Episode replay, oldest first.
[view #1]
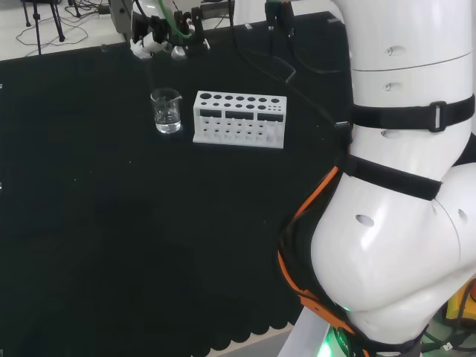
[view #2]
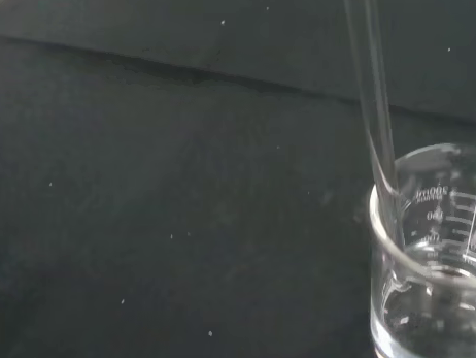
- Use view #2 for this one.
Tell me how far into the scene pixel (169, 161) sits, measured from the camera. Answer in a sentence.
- The depth is 16.1in.
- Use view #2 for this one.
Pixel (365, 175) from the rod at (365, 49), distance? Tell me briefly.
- Best guess: 4.9in.
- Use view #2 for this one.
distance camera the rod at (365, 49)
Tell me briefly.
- Roughly 18.2in.
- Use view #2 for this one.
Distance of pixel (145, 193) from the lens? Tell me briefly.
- Roughly 15.5in from the viewpoint.
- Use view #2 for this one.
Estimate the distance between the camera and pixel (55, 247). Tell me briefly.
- Approximately 14.7in.
